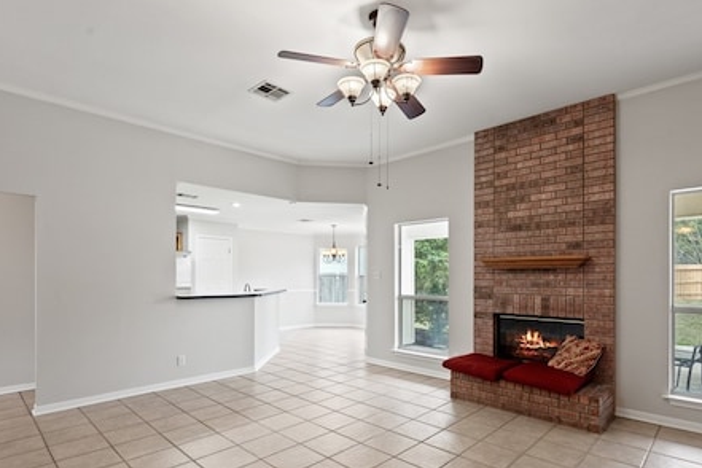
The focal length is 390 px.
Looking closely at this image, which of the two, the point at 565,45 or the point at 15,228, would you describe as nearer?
the point at 565,45

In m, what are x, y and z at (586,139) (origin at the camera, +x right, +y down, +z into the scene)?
(2.46, -0.96, 4.04)

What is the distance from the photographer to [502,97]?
405 cm

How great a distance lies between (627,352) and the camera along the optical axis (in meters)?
3.59

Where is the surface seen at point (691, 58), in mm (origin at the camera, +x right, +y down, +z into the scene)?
(2817, -1428, 3226)

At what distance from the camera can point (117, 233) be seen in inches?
179

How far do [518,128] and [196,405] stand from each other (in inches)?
188

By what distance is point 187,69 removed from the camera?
3.62 metres

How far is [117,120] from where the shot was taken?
464 centimetres

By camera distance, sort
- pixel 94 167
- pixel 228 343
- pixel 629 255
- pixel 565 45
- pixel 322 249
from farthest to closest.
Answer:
1. pixel 322 249
2. pixel 228 343
3. pixel 94 167
4. pixel 629 255
5. pixel 565 45

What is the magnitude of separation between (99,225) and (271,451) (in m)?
3.11

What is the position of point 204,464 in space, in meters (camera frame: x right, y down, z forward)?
(-1.08, 1.72, 2.79)

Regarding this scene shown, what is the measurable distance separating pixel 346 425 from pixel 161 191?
11.4ft

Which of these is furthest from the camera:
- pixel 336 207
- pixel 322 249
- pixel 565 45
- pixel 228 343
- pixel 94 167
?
pixel 322 249

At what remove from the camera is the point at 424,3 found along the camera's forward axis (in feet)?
8.80

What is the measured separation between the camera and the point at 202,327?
16.7 ft

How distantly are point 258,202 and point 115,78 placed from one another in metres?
2.86

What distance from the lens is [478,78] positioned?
12.0ft

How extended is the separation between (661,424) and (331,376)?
376 cm

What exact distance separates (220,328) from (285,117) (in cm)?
286

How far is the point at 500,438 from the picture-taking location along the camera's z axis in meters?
3.11

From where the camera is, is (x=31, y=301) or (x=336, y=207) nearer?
(x=31, y=301)

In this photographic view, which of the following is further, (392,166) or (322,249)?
(322,249)
